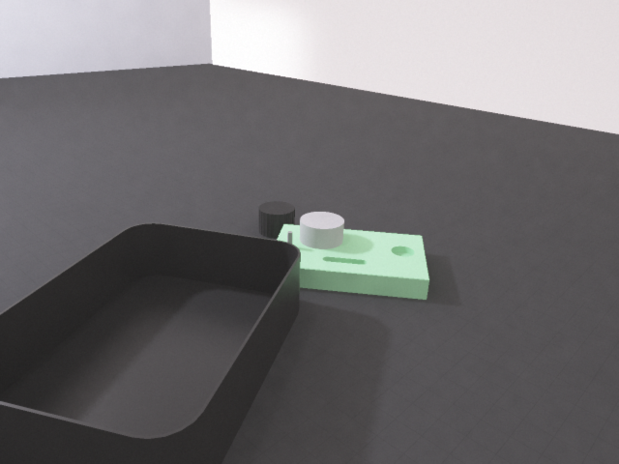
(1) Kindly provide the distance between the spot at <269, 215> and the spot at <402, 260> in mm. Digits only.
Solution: 130
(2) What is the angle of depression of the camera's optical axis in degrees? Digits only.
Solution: 24
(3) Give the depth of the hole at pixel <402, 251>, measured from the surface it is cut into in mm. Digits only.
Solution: 6
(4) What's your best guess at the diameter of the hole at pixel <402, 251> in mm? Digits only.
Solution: 19
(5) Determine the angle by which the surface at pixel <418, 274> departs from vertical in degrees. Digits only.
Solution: 89
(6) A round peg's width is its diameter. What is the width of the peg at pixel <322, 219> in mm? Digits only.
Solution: 37
